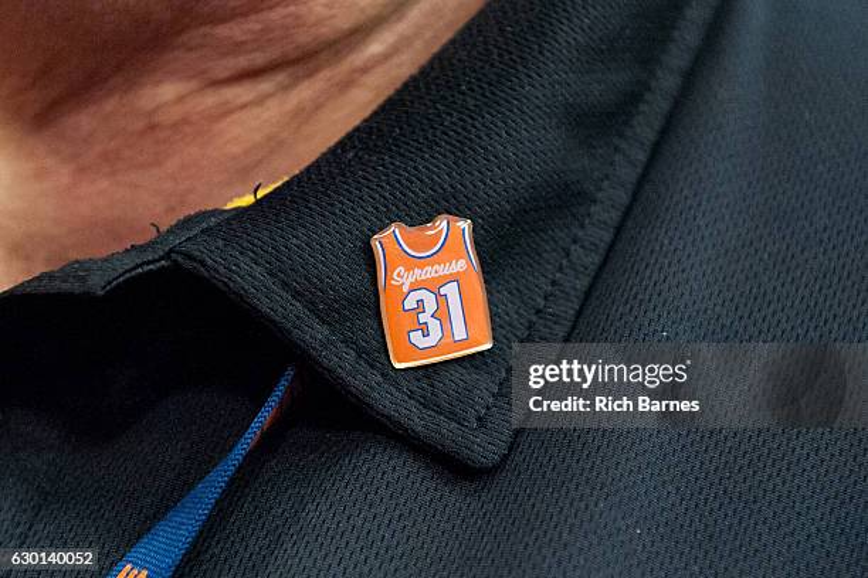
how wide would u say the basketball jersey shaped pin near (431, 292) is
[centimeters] It's about 1.8 cm across.
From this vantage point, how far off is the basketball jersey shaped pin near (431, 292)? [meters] Depth: 0.270 m.
